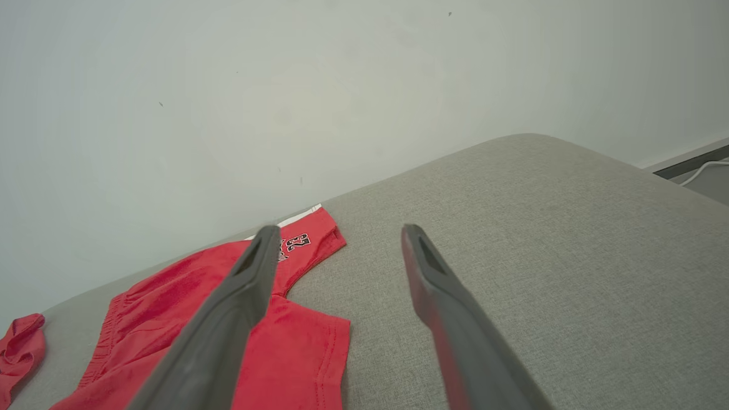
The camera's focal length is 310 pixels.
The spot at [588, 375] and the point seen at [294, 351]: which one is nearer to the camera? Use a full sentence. When the spot at [588, 375] and the point seen at [294, 351] are compared by distance to the camera, the closer is the spot at [588, 375].
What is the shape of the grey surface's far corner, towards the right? rounded
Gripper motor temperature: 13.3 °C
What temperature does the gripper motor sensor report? 13.3 °C
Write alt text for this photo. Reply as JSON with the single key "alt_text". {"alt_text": "Two gripper fingers above a grey surface with red clothing lying on it, against a pale wall"}
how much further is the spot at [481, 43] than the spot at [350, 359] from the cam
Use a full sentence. From the camera, the spot at [481, 43] is more distant than the spot at [350, 359] by 33.9 centimeters.
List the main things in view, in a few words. red fabric, grey surface, pale wall, gripper fingers, white cable
